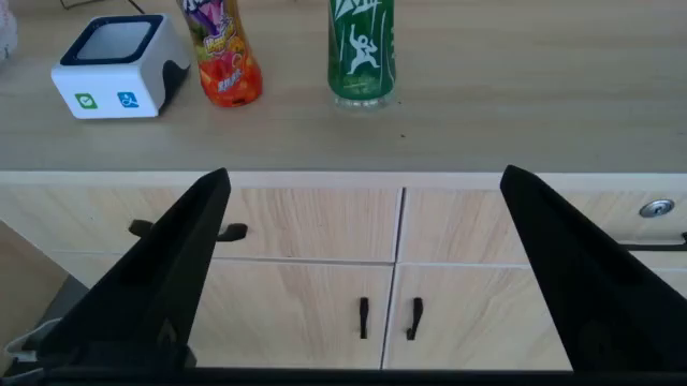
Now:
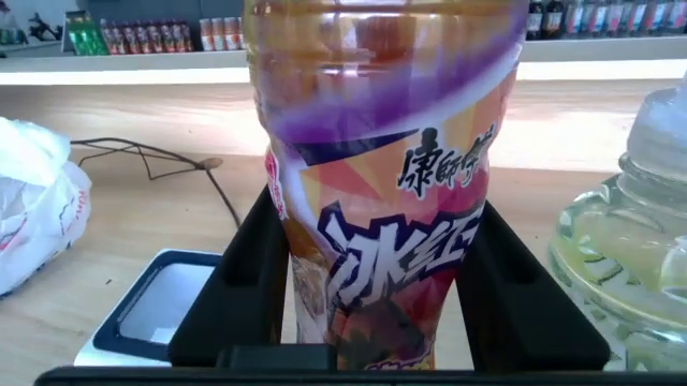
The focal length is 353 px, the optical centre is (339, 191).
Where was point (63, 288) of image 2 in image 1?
[20, 78]
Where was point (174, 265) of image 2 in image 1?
[108, 24]
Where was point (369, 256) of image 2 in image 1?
out of view
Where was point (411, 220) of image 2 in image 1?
out of view
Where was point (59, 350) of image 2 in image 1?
[37, 105]
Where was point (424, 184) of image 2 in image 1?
out of view
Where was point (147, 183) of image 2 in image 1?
[63, 10]
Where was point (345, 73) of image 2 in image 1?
out of view
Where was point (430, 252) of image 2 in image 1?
out of view
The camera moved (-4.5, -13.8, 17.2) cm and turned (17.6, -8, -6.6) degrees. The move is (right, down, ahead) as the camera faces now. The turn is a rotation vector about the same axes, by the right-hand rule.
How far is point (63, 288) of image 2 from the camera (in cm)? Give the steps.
Same point in image 1: (20, 78)
Lens distortion: small
Corrected for the turn = (20, 78) rotated by (-17.6, 8, 6.6) degrees = (121, 168)
Parallax in y = 168 - 288 = -120 px
Pixels from centre = 168 - 191 = -23 px
Depth = (focal length * move down - pixels from centre * move ahead) / parallax = (353 * (-13.8) - (-23) * 17.2) / (-120) = (-4871.4 - (-395.6)) / (-120) = -4475.8 / (-120) = 37.3 cm
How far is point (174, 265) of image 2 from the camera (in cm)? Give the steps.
Same point in image 1: (108, 24)
Lens distortion: small
Corrected for the turn = (108, 24) rotated by (-17.6, 8, 6.6) degrees = (201, 132)
Parallax in y = 132 - 265 = -133 px
Pixels from centre = 132 - 191 = -59 px
Depth = (focal length * move down - pixels from centre * move ahead) / parallax = (353 * (-13.8) - (-59) * 17.2) / (-133) = (-4871.4 - (-1014.8)) / (-133) = -3856.6 / (-133) = 29.0 cm
